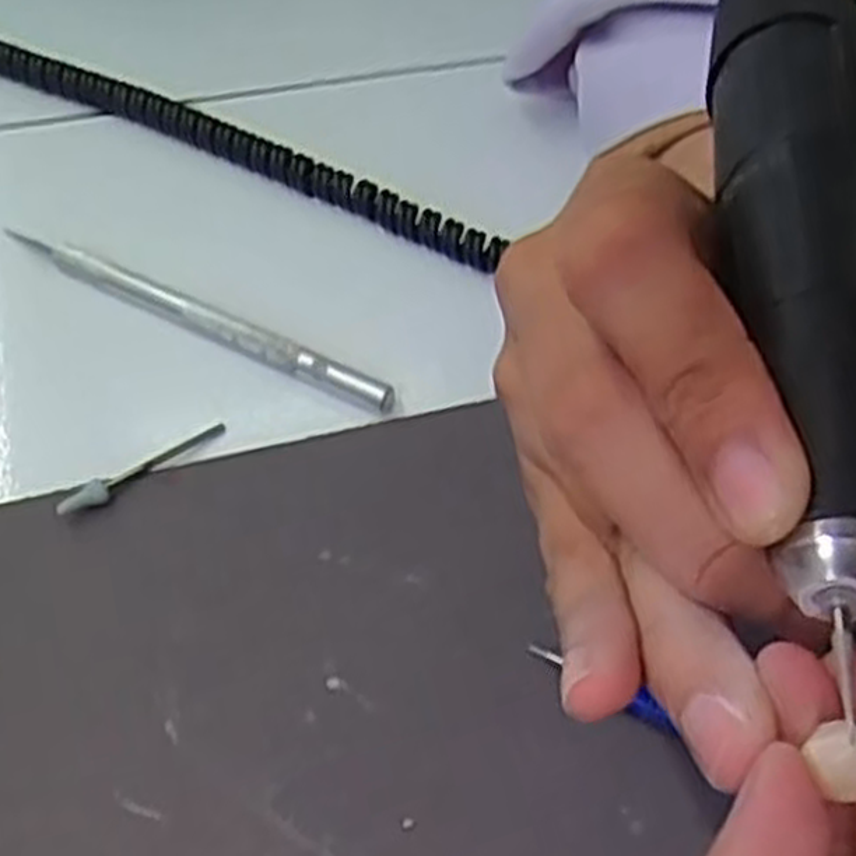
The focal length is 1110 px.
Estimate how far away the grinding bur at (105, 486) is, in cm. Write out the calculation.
Edge pixels: (56, 513), (226, 428)
Real size across the line of sight ~ 4.8 cm
Size in the image = sqrt((226 - 56)**2 + (513 - 428)**2) = 190 px
Depth = focal length * real size / size in the image = 1110 * 4.8 / 190 = 28.0 cm
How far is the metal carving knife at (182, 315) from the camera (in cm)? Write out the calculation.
Edge pixels: (5, 232), (394, 404)
Real size across the line of sight ~ 12.1 cm
Size in the image = sqrt((394 - 5)**2 + (404 - 232)**2) = 425 px
Depth = focal length * real size / size in the image = 1110 * 12.1 / 425 = 31.6 cm
